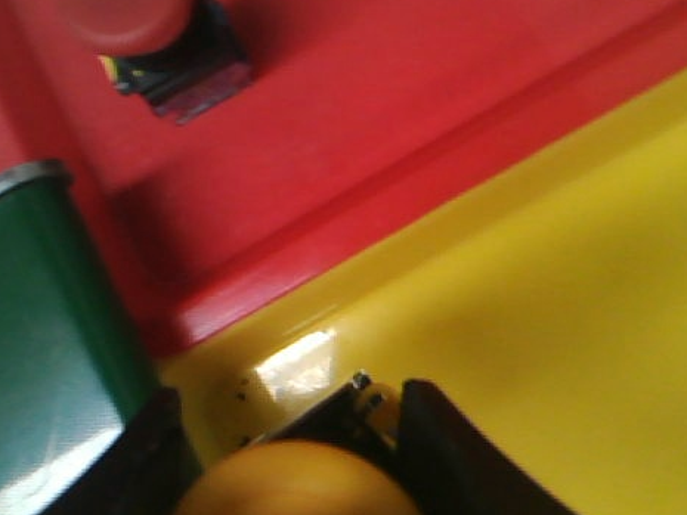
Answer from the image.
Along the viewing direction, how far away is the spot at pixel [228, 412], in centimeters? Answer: 24.6
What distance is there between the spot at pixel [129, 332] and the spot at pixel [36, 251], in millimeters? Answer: 33
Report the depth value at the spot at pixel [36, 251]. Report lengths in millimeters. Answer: 190
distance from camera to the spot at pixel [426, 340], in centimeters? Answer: 24.6
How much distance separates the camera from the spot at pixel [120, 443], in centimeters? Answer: 9.3
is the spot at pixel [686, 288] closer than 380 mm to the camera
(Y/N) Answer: Y
